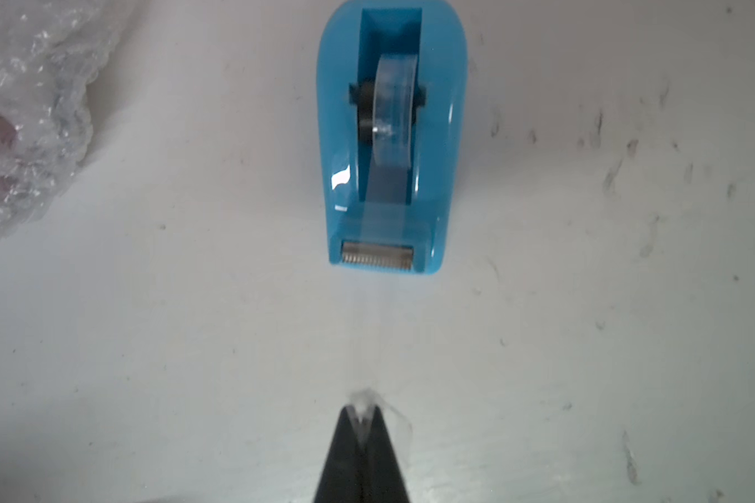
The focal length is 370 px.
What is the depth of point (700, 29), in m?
0.15
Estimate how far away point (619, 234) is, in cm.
15.8
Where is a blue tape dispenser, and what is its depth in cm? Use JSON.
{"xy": [394, 42], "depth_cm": 14.1}
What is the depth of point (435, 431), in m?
0.17
